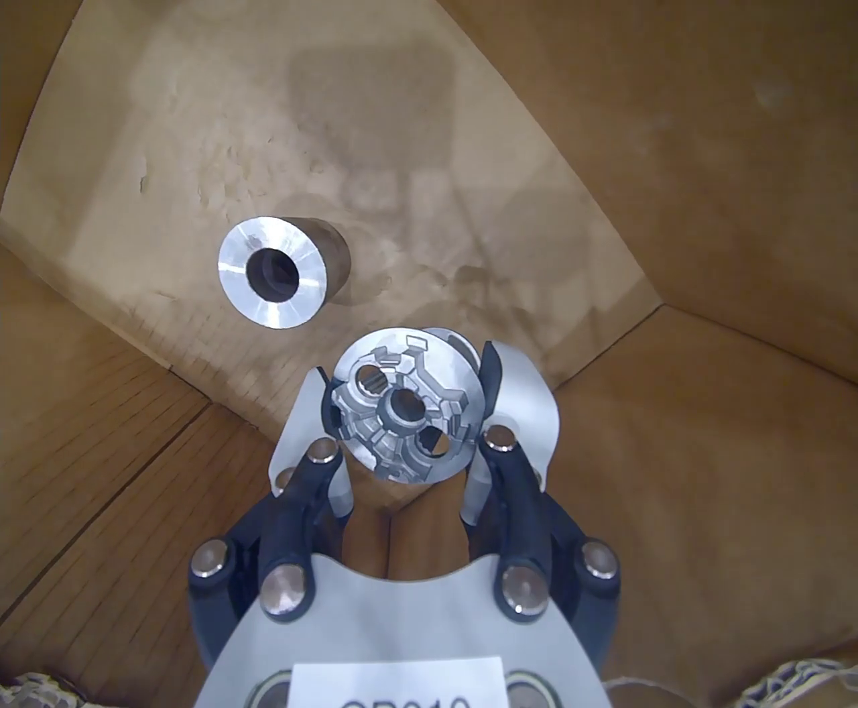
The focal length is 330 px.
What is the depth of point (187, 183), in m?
0.14
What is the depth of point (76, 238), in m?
0.15
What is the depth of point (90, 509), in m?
0.12
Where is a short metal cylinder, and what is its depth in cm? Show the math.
Position in the image: (278, 269)
Edges: (282, 328), (286, 218)
Size in pixels = √((286 − 282)² + (328 − 218)²) = 110 px
True size ≈ 3.8 cm
Distance = focal length × true size / size in pixels = 330 × 3.8 / 110 = 11.4 cm
